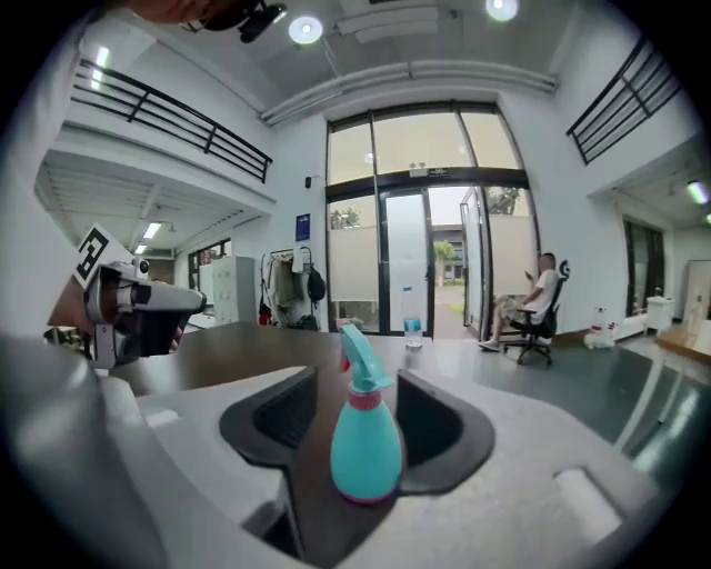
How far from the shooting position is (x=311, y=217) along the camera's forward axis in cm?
252.3

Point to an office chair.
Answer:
(546,328)

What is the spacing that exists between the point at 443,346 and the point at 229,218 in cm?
484.8

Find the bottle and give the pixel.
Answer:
(363, 445)

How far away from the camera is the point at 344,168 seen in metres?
2.632

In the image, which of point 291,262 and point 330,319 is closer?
point 291,262

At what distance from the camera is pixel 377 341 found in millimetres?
654

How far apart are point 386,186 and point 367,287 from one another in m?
1.638

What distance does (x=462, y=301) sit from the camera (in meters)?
2.606

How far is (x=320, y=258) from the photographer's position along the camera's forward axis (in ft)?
8.637

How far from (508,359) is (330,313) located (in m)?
2.662

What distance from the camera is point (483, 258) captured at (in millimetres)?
2059

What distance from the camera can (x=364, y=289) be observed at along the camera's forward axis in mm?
2663

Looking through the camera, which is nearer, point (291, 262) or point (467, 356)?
point (467, 356)

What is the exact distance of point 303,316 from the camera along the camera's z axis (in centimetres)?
252.7

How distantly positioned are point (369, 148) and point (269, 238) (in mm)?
2412

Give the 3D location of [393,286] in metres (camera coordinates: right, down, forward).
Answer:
(0.552, -0.016, 2.519)

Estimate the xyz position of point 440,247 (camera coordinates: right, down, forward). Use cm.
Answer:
(131.9, -63.6, 248.4)
